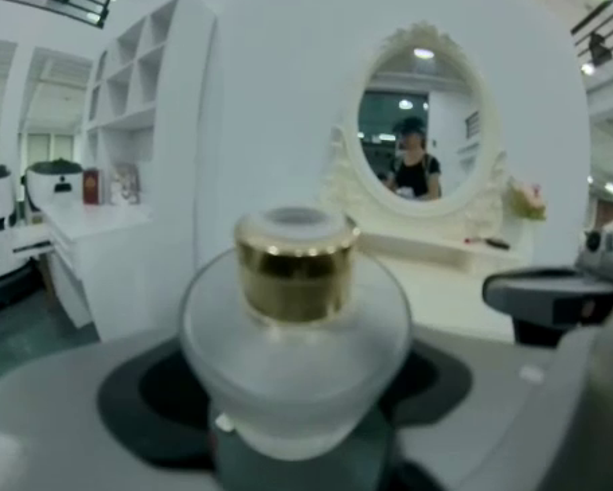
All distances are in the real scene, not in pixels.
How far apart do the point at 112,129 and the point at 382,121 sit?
1.53 m

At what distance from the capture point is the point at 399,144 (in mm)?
624

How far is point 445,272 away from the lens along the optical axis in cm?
57.1

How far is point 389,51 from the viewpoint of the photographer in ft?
1.66

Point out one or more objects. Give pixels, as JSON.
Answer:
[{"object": "bottle", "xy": [296, 326]}]

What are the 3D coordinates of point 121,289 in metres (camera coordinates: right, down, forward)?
(-0.745, 0.206, 0.642)

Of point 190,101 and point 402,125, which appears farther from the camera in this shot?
point 190,101

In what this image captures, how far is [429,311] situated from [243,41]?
1.26 meters

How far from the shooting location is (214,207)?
0.92m

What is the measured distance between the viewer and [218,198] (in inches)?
35.37

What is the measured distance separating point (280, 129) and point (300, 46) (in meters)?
0.39

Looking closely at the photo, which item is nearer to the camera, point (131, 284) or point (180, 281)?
point (131, 284)

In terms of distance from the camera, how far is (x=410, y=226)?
0.66 meters

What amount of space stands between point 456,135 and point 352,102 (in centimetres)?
38.3

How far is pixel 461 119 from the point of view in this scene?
0.54 meters

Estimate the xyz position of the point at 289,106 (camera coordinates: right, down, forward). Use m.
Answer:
(-0.060, -0.557, 0.702)

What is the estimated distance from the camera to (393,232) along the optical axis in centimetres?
61.5

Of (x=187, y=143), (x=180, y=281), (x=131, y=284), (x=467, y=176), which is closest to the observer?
(x=467, y=176)
